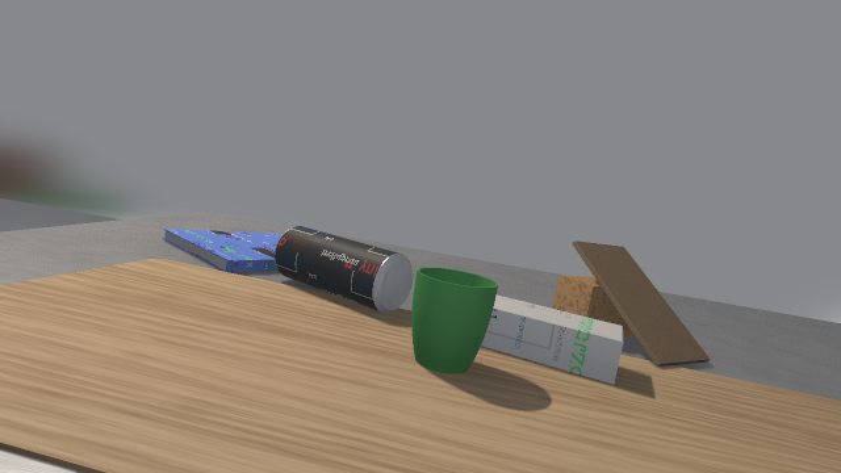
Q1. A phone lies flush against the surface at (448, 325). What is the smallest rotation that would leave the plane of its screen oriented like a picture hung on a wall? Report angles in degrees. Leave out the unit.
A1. 6

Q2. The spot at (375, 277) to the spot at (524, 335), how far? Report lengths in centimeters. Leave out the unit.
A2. 13

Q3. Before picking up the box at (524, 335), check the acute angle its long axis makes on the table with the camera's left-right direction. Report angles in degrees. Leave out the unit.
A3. 23

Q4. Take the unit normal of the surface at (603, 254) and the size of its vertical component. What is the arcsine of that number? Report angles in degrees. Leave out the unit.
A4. 54

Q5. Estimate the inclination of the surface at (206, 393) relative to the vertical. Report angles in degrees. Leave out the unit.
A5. 90

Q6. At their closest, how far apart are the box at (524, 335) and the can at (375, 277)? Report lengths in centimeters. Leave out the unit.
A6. 5

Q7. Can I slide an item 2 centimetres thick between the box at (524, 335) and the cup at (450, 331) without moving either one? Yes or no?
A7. yes

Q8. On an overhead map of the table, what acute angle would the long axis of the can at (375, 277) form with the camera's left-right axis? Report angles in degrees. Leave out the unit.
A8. 35

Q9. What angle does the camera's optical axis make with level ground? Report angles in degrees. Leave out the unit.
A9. 6

